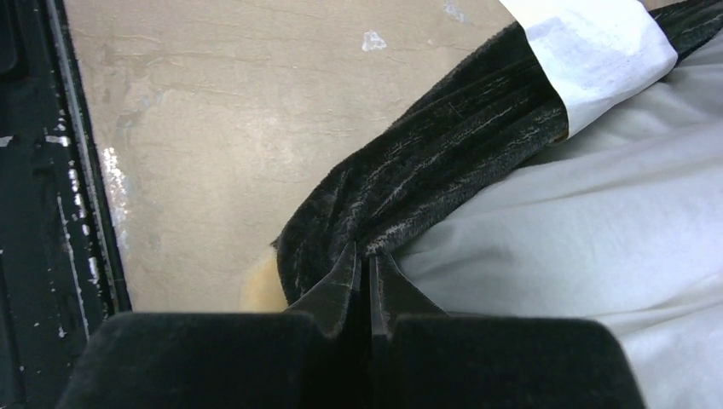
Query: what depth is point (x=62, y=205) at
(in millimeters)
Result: 196 millimeters
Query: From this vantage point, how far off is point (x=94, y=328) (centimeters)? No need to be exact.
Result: 19 centimeters
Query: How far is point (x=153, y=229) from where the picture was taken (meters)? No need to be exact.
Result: 0.21 meters
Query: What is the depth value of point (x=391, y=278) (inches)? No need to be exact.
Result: 4 inches
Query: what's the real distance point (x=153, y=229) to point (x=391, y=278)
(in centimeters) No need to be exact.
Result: 16 centimeters
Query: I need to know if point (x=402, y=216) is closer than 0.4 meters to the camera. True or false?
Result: true
